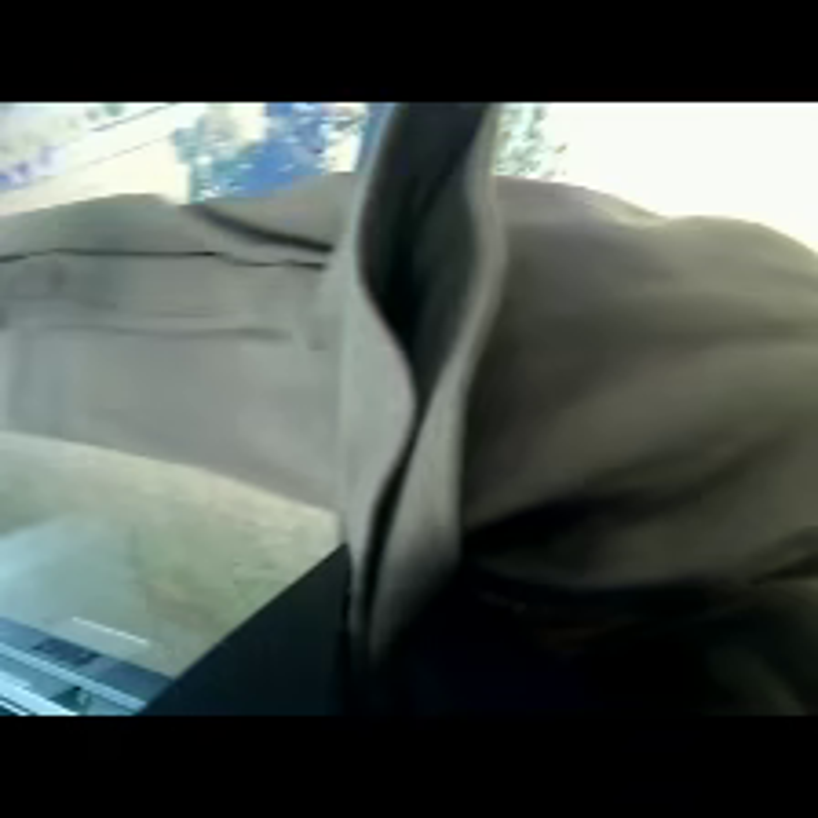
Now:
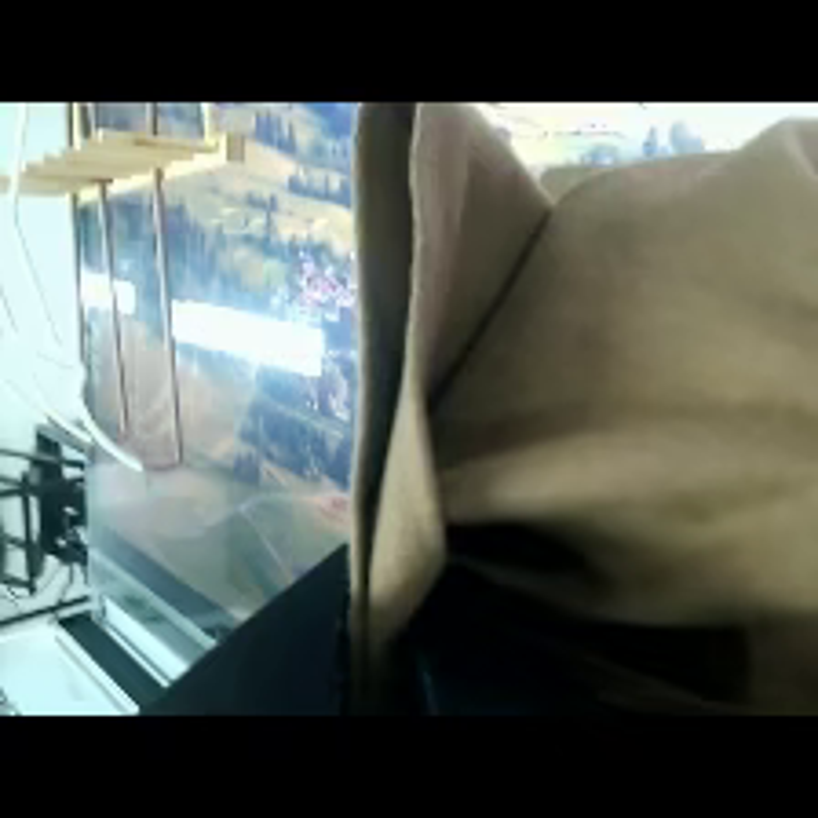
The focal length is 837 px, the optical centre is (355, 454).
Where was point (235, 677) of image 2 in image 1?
on the gripper
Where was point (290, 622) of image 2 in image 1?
on the gripper
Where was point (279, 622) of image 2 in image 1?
on the gripper
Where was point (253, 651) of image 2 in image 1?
on the gripper
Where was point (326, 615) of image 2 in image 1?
on the gripper
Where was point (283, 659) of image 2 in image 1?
on the gripper
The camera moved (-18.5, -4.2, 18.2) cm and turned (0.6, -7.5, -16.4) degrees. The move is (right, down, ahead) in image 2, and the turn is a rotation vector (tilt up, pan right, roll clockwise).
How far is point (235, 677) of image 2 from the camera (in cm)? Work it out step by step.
Match in image 1: it moves with the camera, so can't triangulate
Depth ~ 10.8 cm
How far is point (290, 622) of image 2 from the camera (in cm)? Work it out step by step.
Match in image 1: it moves with the camera, so can't triangulate
Depth ~ 12.5 cm
